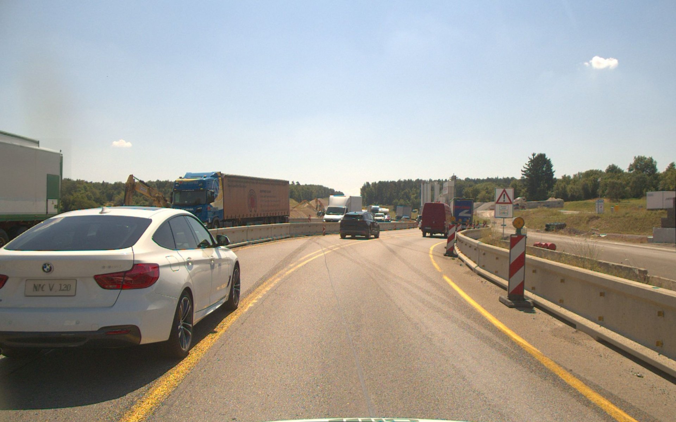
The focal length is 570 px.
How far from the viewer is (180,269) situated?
569 cm

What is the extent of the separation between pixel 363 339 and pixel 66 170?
15914 millimetres

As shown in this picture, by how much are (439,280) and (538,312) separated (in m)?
4.05

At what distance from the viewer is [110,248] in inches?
181

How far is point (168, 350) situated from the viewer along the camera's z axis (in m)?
5.27

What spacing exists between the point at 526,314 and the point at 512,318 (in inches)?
19.8

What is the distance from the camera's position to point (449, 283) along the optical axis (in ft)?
43.0

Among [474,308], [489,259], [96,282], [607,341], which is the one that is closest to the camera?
[96,282]

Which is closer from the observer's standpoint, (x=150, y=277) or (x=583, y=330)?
(x=150, y=277)

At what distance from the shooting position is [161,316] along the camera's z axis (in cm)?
500

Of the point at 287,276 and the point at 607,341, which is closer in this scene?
the point at 607,341

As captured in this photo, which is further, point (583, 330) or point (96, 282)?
point (583, 330)

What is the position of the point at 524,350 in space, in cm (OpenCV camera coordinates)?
(209, 158, 658)

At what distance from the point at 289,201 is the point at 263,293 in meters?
40.2

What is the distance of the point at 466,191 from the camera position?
7337 cm

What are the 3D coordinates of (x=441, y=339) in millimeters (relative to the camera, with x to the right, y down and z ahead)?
(1228, 1572, 7107)

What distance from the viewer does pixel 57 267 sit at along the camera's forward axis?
4.12 meters

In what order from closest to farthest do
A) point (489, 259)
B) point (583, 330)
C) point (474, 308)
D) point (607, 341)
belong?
point (607, 341)
point (583, 330)
point (474, 308)
point (489, 259)

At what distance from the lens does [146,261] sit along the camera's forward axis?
5025 mm

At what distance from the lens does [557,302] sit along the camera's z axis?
9216mm

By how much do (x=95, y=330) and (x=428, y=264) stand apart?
14372 mm

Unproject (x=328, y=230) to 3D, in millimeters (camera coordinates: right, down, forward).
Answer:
(-1102, 1563, 40901)

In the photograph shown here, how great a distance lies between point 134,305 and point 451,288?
28.1 ft
